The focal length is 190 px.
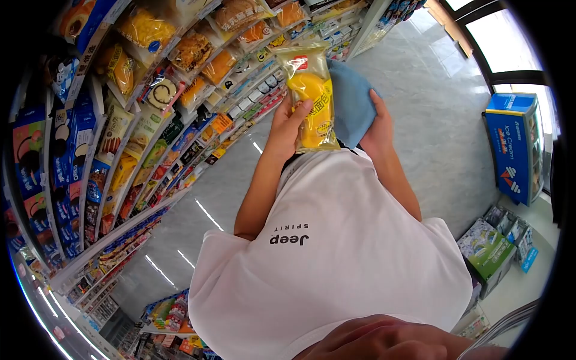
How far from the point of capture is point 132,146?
1.542 ft

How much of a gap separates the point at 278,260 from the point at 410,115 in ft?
5.17

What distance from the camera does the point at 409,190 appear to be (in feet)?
1.16

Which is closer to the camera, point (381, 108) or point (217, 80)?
point (381, 108)

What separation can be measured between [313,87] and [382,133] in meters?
0.16

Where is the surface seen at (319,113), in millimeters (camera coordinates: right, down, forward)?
(60, -114, 287)

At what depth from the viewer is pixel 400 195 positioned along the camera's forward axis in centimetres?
35.2

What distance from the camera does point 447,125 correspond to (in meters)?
1.13

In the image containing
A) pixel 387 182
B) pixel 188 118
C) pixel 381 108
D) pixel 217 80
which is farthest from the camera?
pixel 188 118

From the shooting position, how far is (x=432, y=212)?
131.1cm

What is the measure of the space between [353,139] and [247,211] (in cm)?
27.7

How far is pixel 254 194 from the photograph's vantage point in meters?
0.39

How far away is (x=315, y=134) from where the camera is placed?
1.025 feet

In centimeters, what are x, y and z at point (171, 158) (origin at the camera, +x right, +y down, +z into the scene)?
(-58.0, -12.2, 82.2)

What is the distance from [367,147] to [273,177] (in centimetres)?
20.6

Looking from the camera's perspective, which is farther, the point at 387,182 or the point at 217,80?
the point at 217,80

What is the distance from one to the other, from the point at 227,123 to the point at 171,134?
13.86 inches

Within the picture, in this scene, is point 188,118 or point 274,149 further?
point 188,118

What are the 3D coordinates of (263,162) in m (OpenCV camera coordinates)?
(-0.038, -0.037, 0.352)

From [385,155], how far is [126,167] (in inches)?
31.77

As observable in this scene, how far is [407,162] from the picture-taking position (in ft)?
4.50

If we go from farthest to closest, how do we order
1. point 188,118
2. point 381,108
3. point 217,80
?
1. point 188,118
2. point 217,80
3. point 381,108

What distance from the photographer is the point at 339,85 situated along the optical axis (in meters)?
0.32
